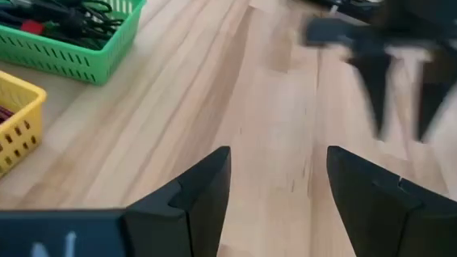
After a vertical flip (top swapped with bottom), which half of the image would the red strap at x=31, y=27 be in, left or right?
left
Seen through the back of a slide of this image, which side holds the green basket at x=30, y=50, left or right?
right
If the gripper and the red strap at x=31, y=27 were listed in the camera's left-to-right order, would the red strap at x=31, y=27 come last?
no
